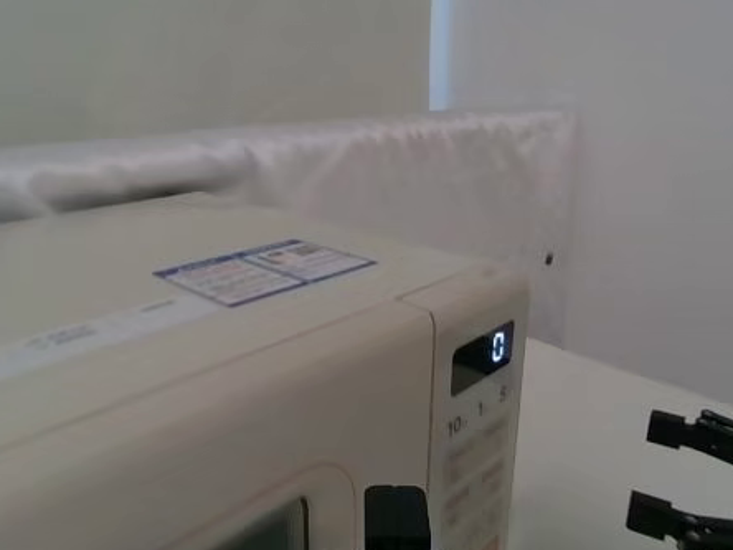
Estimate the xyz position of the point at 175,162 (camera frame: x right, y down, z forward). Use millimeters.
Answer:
(-145, -86, 496)

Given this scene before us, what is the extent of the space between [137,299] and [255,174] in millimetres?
284

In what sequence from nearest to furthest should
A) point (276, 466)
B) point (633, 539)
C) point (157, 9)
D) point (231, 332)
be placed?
1. point (276, 466)
2. point (231, 332)
3. point (633, 539)
4. point (157, 9)

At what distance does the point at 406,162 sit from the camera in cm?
69.1

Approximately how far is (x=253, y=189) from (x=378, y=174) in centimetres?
16.0

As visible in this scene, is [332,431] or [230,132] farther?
[230,132]

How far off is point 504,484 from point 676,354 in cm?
60.7

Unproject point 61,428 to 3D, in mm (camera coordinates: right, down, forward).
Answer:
(-84, 42, 179)

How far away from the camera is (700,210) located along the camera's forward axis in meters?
0.806

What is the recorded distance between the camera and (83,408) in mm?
187

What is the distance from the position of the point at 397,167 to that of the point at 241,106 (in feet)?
0.586

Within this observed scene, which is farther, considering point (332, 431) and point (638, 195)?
point (638, 195)

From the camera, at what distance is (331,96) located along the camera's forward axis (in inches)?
31.39

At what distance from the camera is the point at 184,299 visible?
0.904 feet

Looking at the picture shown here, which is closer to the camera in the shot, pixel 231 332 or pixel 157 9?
pixel 231 332

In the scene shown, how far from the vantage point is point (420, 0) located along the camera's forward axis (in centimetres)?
88.7

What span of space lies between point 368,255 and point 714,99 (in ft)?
2.035

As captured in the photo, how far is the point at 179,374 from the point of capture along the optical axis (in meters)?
0.210

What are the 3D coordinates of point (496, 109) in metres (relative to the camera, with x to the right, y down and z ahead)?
(0.166, -0.213, 0.843)

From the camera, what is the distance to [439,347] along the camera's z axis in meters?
0.277

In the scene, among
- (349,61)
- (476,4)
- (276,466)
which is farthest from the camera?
(476,4)

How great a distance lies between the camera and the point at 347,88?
0.814m

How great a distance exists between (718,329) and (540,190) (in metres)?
0.288
